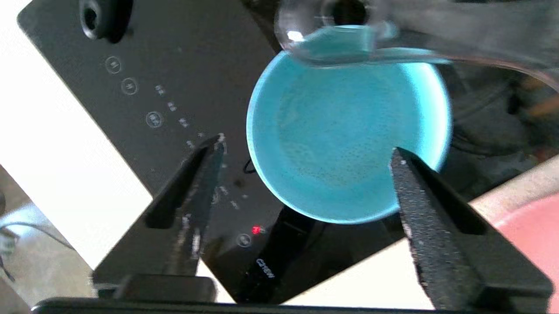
Input: Now determine: pixel <267, 49> or pixel <267, 218>, which is farther from the camera?
a) pixel <267, 218>
b) pixel <267, 49>
Output: a) pixel <267, 218>
Input: Now determine: pixel <85, 27> or pixel <557, 214>, which is farther from the camera?
a) pixel <557, 214>
b) pixel <85, 27>
Output: a) pixel <557, 214>
Input: What's the depth of pixel <549, 153> in this frame?
a) 0.108 meters
b) 0.221 meters
Output: b) 0.221 meters
Input: is pixel <215, 116> further away than 0.11 meters from cam
a) No
b) Yes
Output: b) Yes
Input: Estimate how far from the lens pixel <540, 208> is.
a) 0.500 meters
b) 0.111 meters
c) 0.236 meters
Output: c) 0.236 meters
